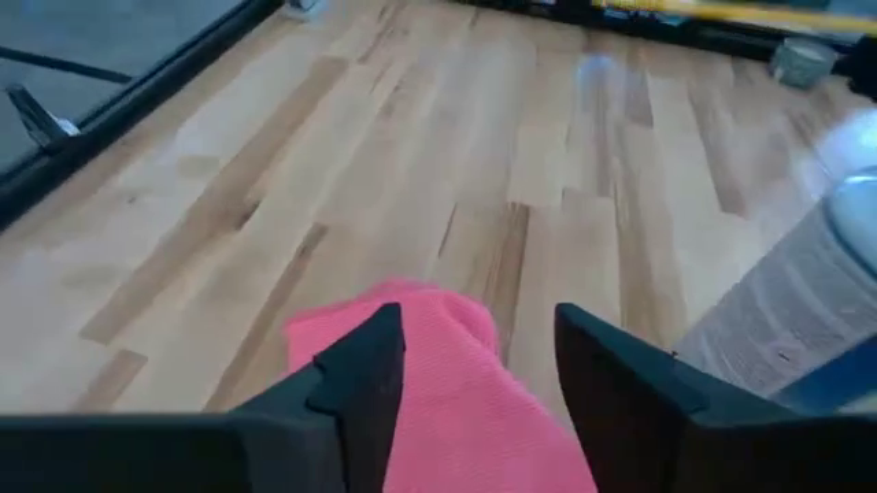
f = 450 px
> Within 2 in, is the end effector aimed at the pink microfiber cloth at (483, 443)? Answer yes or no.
No.
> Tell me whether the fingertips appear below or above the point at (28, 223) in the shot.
The fingertips appear below the point at (28, 223) in the shot.
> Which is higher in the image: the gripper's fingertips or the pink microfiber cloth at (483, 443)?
The gripper's fingertips are higher in the image.
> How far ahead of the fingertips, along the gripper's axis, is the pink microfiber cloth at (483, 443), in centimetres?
That'd be 5.7 cm.
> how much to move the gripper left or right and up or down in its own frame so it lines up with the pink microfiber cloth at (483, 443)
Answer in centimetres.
Go 0.8 cm to the right and 9.0 cm down.
